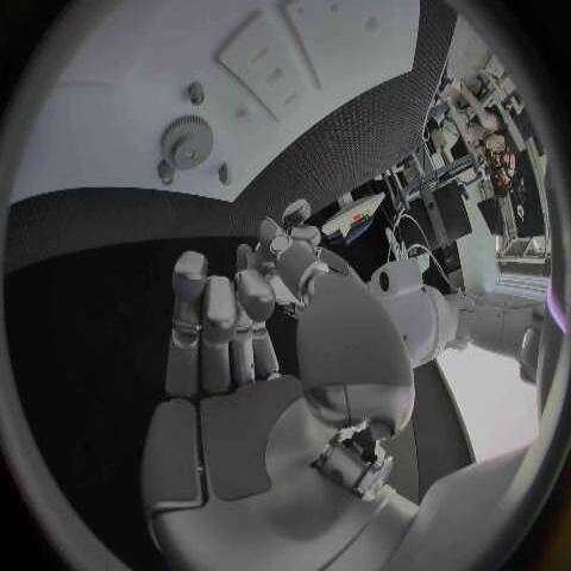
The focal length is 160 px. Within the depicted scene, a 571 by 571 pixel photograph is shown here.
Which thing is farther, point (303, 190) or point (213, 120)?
point (303, 190)

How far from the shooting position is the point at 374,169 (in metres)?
0.431

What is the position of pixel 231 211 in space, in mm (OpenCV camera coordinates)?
(-118, -141, 353)

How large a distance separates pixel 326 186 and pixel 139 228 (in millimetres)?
489

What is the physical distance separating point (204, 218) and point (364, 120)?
36.8cm

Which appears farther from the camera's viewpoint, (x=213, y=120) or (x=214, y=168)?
(x=214, y=168)

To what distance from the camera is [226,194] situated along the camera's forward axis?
281mm

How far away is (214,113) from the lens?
12.8cm

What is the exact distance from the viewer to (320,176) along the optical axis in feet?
1.244

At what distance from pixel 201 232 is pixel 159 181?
0.203 metres

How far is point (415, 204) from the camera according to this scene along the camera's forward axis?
0.904 metres

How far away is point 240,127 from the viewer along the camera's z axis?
163mm

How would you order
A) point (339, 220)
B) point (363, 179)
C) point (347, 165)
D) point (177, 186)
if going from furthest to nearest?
1. point (339, 220)
2. point (363, 179)
3. point (347, 165)
4. point (177, 186)

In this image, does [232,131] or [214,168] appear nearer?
[232,131]

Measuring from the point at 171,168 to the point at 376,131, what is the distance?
389 millimetres

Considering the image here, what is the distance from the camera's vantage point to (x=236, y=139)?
0.178 metres

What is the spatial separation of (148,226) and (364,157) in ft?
1.715

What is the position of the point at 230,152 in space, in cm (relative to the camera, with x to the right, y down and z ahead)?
(-7.3, -15.2, 19.3)

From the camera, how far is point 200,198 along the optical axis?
254 mm

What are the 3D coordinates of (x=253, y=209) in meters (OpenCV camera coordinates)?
(-0.072, -0.159, 0.401)

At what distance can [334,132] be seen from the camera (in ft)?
0.770

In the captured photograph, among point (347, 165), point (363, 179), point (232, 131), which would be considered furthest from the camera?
point (363, 179)

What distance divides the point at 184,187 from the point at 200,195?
0.040 m
